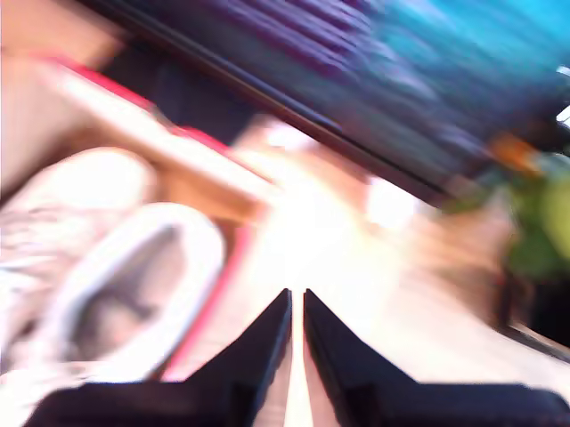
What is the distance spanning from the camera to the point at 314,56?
0.801ft

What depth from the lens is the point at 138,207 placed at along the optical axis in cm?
35.3

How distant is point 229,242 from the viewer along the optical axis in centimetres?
37.2

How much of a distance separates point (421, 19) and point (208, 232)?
0.192 m

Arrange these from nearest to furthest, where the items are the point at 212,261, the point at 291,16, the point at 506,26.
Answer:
the point at 506,26 → the point at 291,16 → the point at 212,261

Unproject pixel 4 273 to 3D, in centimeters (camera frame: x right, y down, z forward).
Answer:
(-19.4, 4.1, 27.6)

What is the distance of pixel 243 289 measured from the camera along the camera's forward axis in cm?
36.3

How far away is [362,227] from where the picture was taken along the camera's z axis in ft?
1.304

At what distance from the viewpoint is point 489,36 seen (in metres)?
0.183

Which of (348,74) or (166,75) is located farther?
(166,75)

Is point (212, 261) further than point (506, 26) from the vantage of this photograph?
Yes

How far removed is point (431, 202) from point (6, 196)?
0.351 m

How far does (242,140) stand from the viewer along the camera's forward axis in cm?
42.2

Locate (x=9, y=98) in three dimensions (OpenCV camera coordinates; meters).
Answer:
(-0.212, -0.087, 0.306)

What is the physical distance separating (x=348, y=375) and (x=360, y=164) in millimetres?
227

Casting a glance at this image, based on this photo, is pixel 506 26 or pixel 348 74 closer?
pixel 506 26

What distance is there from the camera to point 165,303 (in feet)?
1.092

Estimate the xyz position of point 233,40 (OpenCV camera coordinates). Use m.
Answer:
(-0.038, -0.115, 0.270)

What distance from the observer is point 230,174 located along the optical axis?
0.307 m

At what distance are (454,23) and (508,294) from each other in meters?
0.264

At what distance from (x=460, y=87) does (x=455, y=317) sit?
9.31 inches

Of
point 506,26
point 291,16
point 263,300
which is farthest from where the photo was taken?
point 263,300

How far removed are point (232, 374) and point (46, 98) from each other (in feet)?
1.121
